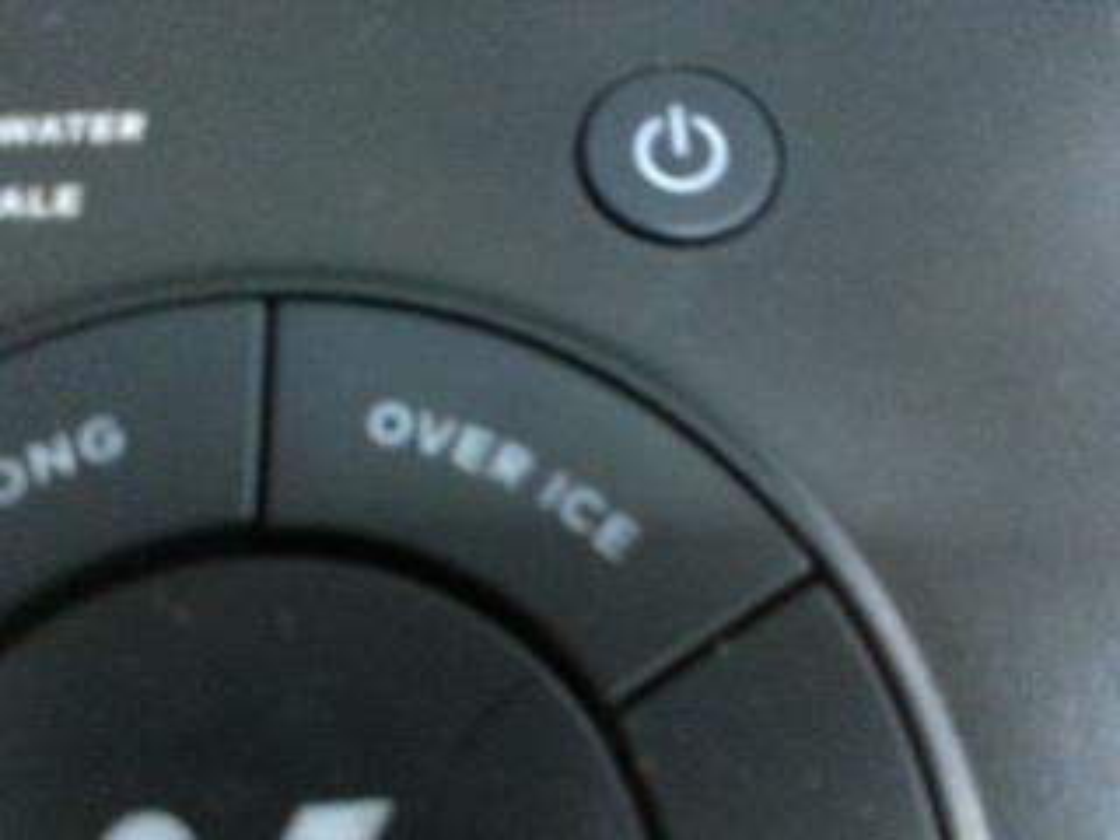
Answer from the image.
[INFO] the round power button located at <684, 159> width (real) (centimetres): 1.2
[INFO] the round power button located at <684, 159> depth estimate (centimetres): 6.4
